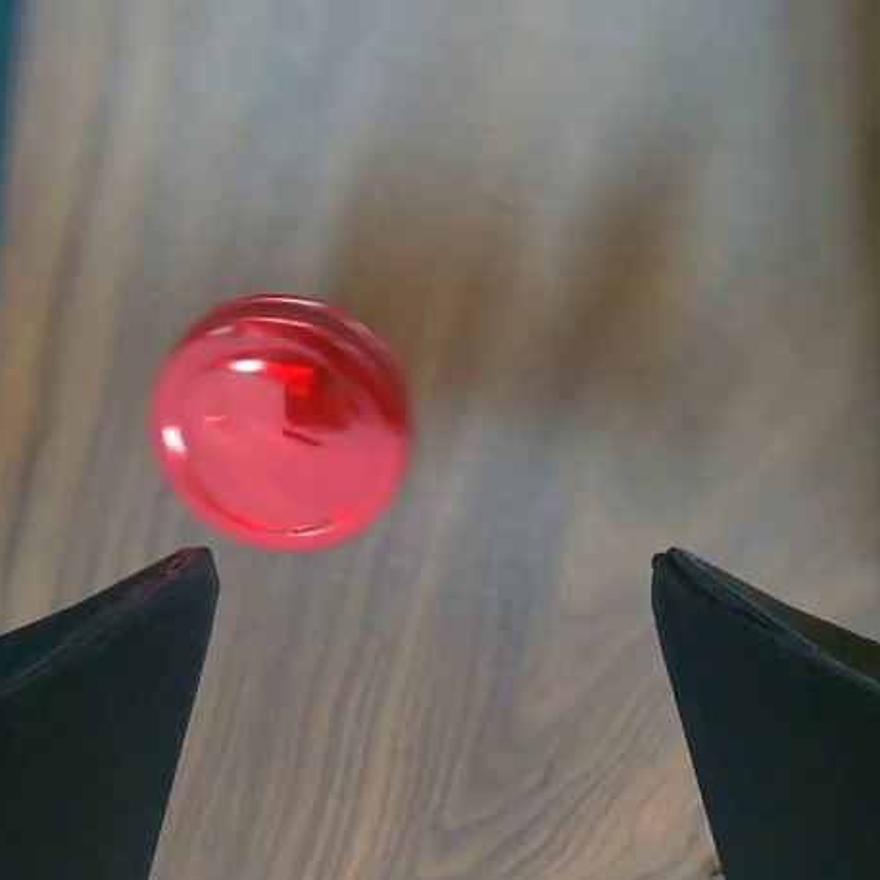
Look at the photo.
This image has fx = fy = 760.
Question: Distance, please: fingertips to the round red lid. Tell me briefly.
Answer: 5.5 centimeters.

